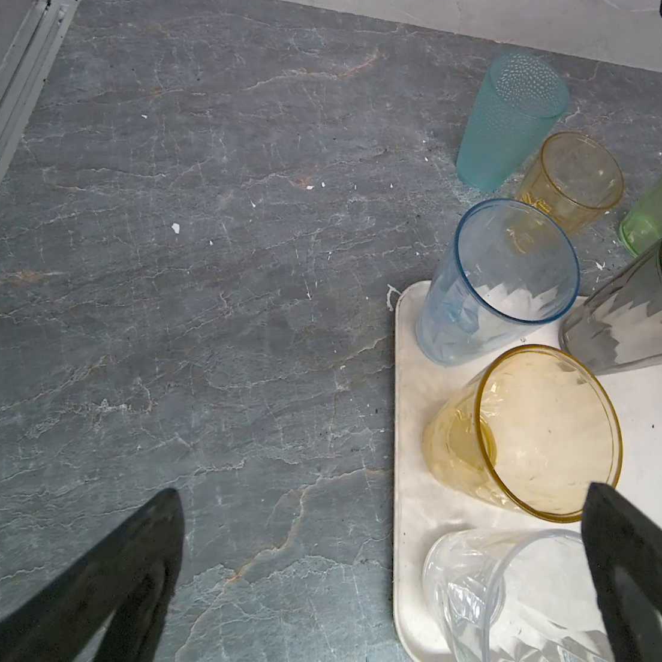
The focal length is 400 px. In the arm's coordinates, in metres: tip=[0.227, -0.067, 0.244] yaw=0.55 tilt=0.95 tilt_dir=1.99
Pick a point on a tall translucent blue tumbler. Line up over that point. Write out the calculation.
Tall translucent blue tumbler: at (523, 96)
Where the gripper would land: (325, 507)
Offset right in the picture ≈ 0.156 m
Offset up in the picture ≈ 0.309 m
Picture right, in the arm's axes = (cos(yaw), sin(yaw)) = (cos(0.55), sin(0.55)) = (0.853, 0.523)
Picture up, in the arm's axes = (-sin(yaw), cos(yaw)) = (-0.523, 0.853)
Move = offset right × picture right + offset up × picture up = 0.156 × (0.853, 0.523) + 0.309 × (-0.523, 0.853) = (-0.029, 0.345) m
New position = tip + move = (0.227, -0.067) + (-0.029, 0.345) = (0.198, 0.278) m
Length of the move = √((-0.029)² + 0.345²) = 0.346 m
Lined up before moving (within 0.02 m)? 0.346 ≥ 0.02, so no
